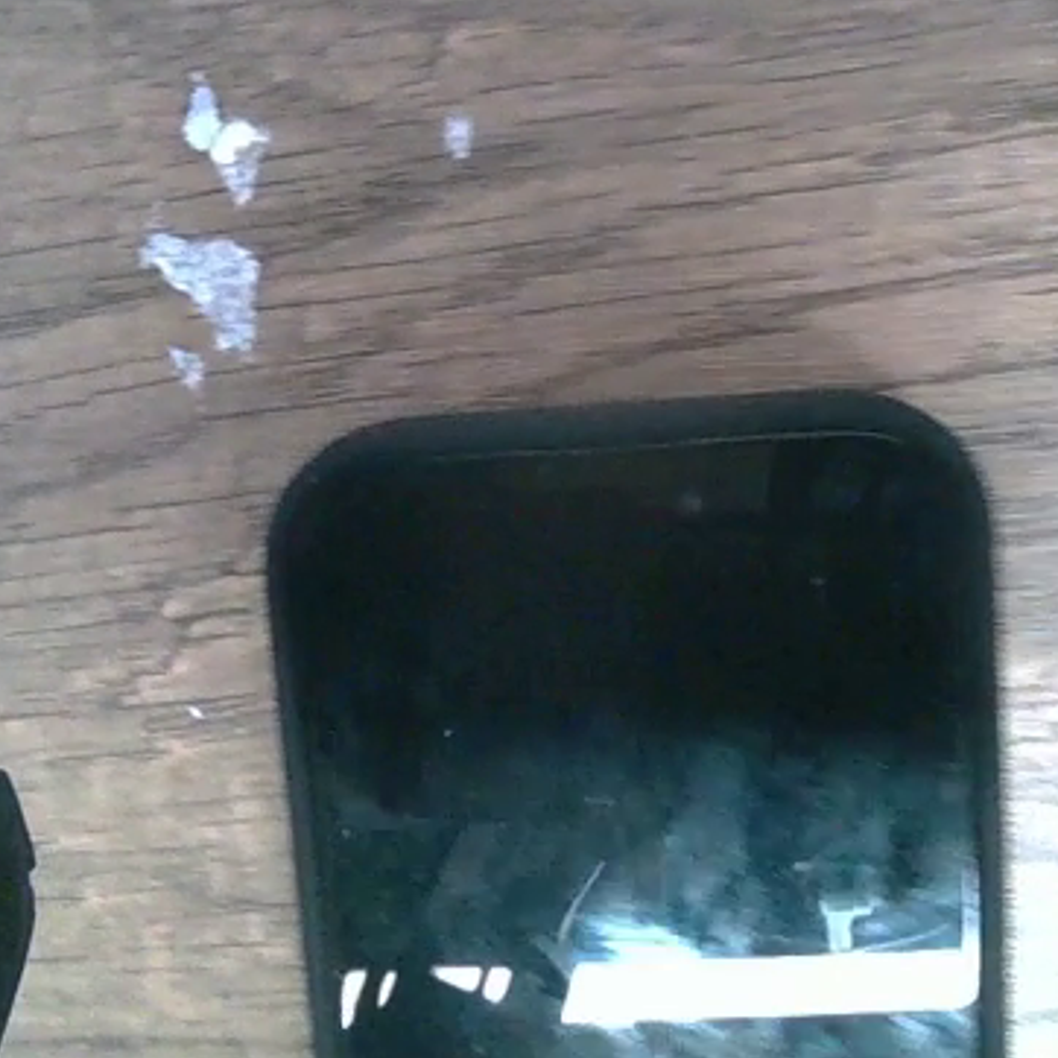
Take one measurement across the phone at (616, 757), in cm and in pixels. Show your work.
Physical span ~ 7.9 cm
Endpoints: (288, 765), (998, 748)
Span in the image = sqrt((998 - 288)**2 + (765 - 748)**2) = 710 px
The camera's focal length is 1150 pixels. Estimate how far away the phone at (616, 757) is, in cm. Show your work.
Distance from the camera = focal length * physical span / span in the image = 1150 * 7.9 / 710 = 12.8 cm
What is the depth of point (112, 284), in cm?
13.1
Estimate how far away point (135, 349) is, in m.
0.13
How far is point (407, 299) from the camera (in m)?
0.13
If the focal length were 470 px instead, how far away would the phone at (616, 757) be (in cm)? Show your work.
Distance from the camera = focal length * physical span / span in the image = 470 * 7.9 / 710 = 5.2 cm
